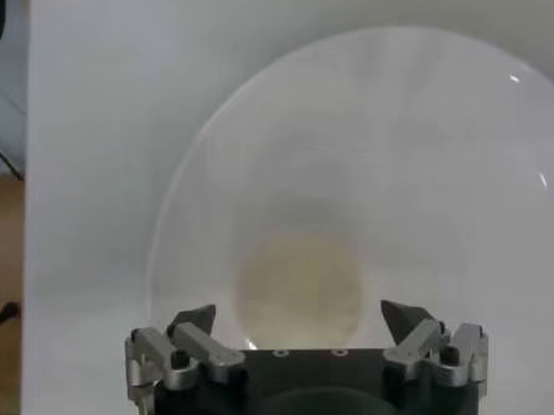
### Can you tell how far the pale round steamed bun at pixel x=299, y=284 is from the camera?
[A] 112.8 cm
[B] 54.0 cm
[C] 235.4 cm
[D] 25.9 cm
[D]

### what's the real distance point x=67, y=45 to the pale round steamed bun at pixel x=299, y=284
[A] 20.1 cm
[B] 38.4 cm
[A]

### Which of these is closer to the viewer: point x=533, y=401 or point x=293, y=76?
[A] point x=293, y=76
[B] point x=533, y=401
[A]

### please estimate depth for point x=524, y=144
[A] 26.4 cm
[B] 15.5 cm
[A]

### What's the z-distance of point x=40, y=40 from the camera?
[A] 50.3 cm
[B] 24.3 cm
[B]

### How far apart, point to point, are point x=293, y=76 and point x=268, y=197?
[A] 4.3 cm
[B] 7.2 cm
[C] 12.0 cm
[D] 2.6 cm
[B]

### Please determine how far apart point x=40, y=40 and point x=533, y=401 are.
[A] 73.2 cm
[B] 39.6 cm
[B]

